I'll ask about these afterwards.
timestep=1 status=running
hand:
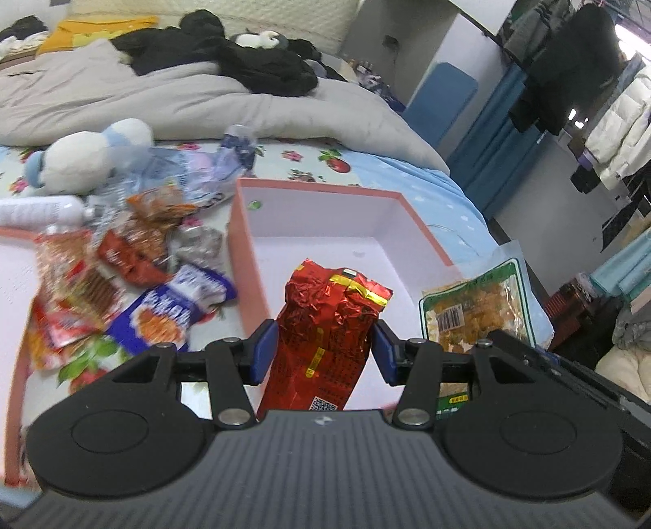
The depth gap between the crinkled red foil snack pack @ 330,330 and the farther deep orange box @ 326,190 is 0.35 meters.
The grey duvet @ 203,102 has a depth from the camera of 0.61 meters.
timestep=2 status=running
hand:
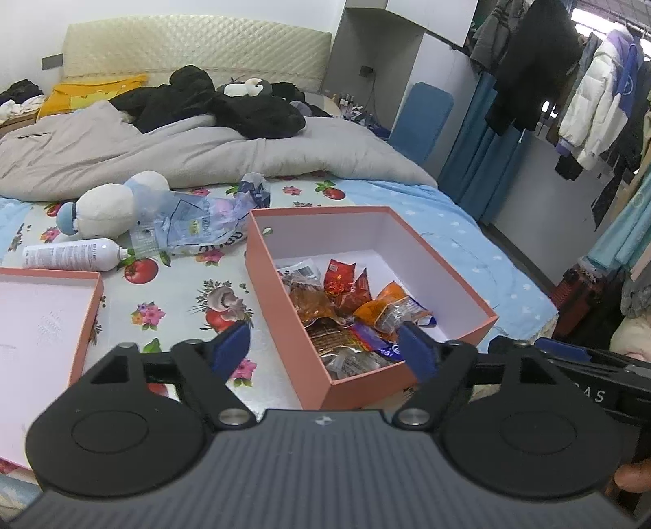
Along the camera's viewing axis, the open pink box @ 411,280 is 0.61 meters out.
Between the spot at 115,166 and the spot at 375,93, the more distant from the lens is the spot at 375,93.
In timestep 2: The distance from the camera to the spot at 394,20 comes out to 1.55 meters.
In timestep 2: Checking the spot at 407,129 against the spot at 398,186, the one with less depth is the spot at 398,186.
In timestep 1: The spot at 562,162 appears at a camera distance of 1.62 meters.
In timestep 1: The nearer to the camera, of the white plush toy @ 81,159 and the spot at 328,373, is the spot at 328,373.
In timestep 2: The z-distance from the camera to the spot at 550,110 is 1.25 meters.
